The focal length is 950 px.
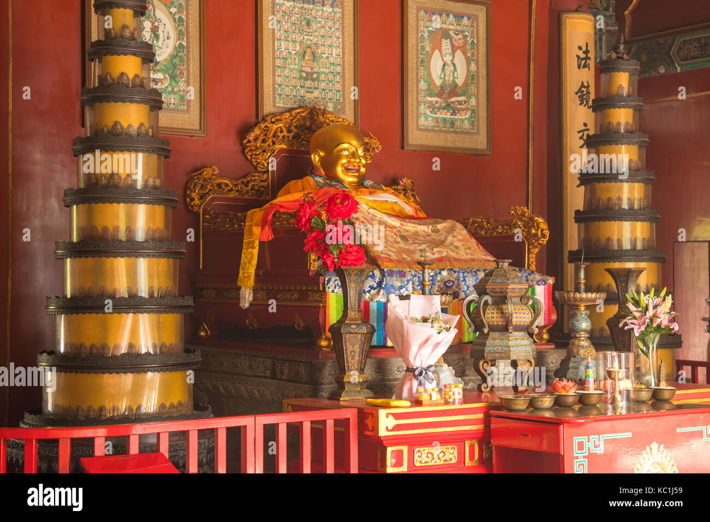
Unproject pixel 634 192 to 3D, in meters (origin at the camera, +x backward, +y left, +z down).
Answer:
(-5.70, -1.68, -0.41)

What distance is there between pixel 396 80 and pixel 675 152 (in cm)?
240

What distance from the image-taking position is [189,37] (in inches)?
241

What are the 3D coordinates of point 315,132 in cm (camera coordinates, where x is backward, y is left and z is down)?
(-615, 25, -83)

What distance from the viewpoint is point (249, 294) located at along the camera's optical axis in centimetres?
530

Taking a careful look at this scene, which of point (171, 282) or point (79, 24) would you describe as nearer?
point (171, 282)

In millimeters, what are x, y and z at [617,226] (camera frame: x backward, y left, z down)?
(-5664, -1571, -204)

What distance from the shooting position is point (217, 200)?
6.12m

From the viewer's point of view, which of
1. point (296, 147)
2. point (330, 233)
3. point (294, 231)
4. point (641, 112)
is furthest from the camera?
point (641, 112)

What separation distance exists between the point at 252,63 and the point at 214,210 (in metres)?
1.08

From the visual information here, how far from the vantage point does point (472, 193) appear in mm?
7281

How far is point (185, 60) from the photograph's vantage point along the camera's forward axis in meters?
6.10

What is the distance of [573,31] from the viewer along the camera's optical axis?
7461 mm

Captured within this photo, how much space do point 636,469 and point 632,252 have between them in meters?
2.35

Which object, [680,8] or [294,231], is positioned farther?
[680,8]

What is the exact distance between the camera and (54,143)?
18.2 ft

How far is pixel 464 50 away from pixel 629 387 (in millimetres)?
3997

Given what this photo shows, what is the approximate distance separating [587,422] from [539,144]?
14.8 feet

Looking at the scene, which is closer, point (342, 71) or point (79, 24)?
point (79, 24)

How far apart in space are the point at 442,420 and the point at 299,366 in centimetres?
120

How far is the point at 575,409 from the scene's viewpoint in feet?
11.7

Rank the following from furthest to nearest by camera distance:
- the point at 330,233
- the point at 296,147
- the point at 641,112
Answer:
the point at 641,112 → the point at 296,147 → the point at 330,233
